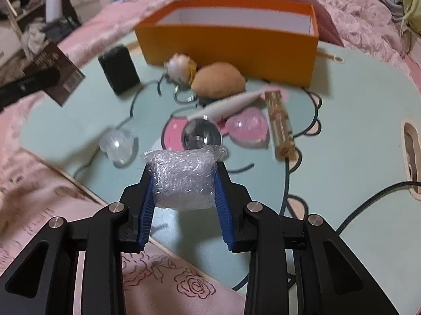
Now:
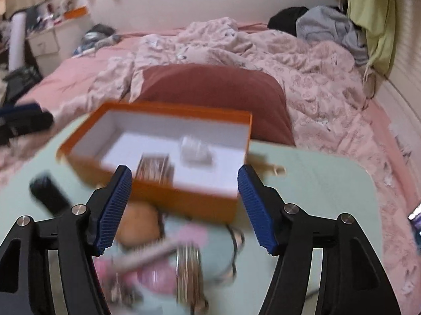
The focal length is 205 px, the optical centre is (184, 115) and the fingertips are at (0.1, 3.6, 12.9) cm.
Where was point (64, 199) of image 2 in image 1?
[136, 73]
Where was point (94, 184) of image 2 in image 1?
[168, 58]
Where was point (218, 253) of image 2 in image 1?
[301, 108]
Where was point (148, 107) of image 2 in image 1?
[214, 0]
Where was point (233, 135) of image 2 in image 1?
[297, 21]
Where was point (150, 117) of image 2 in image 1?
[217, 9]
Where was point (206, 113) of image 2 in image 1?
[273, 2]
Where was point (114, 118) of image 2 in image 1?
[182, 15]
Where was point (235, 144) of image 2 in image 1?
[301, 28]
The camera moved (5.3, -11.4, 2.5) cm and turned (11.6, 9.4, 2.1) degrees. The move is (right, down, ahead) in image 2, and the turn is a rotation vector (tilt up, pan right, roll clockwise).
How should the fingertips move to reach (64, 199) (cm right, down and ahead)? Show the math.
In image 1: (136, 73)
Lens distortion: too large to triangulate
Depth ≈ 22.6 cm
Right of the camera ≈ -16.1 cm
Down from the camera ≈ 11.3 cm
Offset = (right, down, depth) - fingertips = (-16.1, 11.3, 22.6) - (0.1, 3.6, 12.9) = (-16.2, 7.7, 9.7) cm
Between the fingers? no
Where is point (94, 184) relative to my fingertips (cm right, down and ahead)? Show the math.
In image 1: (168, 58)
Lens distortion: too large to triangulate
Depth ≈ 25.7 cm
Right of the camera ≈ -12.7 cm
Down from the camera ≈ 9.7 cm
Offset = (right, down, depth) - fingertips = (-12.7, 9.7, 25.7) - (0.1, 3.6, 12.9) = (-12.8, 6.1, 12.8) cm
Between the fingers? no
